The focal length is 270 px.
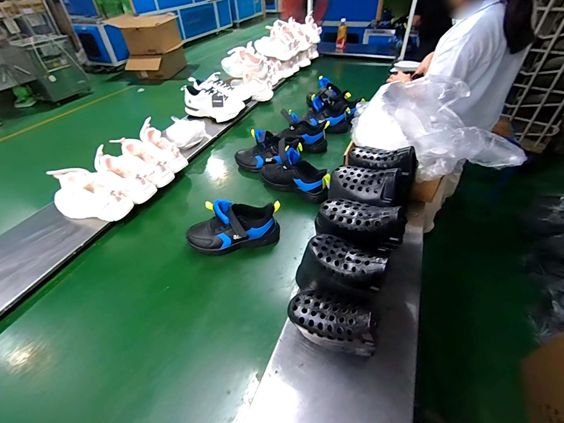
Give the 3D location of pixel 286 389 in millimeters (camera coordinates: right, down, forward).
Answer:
(7, 295, 449)

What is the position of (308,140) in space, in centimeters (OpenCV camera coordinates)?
(10.0, -26.7, 102.5)

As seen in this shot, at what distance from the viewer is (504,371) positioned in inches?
43.92

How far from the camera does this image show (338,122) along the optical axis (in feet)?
3.786

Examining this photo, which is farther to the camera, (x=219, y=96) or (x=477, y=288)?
(x=477, y=288)

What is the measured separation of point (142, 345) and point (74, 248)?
329 mm

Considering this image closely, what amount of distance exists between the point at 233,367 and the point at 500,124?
81.26 inches

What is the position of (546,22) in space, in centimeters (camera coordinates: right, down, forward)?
(170.8, -122.0, 175.0)

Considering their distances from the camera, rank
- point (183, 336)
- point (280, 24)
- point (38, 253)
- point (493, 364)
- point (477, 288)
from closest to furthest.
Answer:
point (183, 336) < point (38, 253) < point (493, 364) < point (477, 288) < point (280, 24)

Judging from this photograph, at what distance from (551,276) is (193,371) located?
1562mm

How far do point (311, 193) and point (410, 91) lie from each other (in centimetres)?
45.0

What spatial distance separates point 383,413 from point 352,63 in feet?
8.320

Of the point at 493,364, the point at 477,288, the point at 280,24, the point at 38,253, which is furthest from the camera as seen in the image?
the point at 280,24

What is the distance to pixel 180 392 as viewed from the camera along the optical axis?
48.1cm

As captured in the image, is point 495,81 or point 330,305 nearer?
point 330,305

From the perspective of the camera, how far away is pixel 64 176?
717mm

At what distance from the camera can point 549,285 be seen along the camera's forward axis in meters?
1.205

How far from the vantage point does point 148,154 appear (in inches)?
34.50

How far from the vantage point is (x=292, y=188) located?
868 mm

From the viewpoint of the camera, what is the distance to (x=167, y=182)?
0.872 metres

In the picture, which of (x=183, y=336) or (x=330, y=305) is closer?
(x=330, y=305)

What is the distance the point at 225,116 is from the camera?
1.198 m

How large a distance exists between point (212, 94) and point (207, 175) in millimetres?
449
